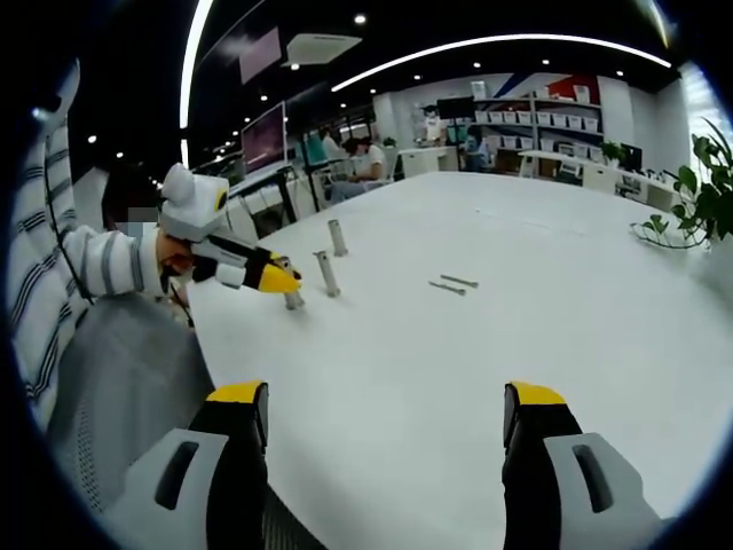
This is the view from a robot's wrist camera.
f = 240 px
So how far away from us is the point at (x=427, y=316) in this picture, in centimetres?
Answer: Somewhere near 26 centimetres.
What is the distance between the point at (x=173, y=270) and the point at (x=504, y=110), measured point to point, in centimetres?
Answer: 567 centimetres or so.
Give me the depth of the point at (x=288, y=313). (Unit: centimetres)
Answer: Approximately 31 centimetres.
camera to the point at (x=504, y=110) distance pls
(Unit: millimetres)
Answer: It's roughly 3639 millimetres from the lens.
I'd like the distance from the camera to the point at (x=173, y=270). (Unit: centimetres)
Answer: It's roughly 21 centimetres from the lens.
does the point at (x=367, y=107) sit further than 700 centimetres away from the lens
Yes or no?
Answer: no
